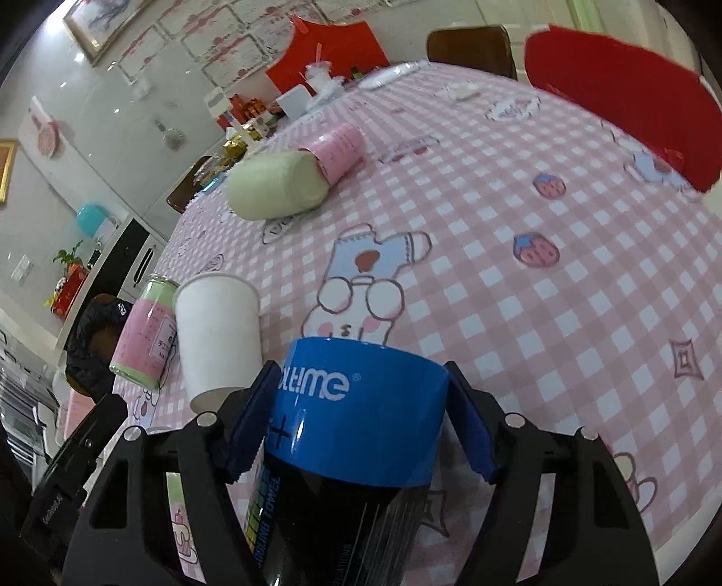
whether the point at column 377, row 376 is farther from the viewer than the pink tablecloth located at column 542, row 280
No.
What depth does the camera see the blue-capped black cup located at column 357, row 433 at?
2.8 inches.
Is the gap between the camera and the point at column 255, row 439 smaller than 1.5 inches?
No.
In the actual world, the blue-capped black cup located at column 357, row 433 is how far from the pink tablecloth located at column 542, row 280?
5.1 inches.
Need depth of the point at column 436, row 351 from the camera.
5.6 inches.
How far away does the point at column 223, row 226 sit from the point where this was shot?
16.4 inches.
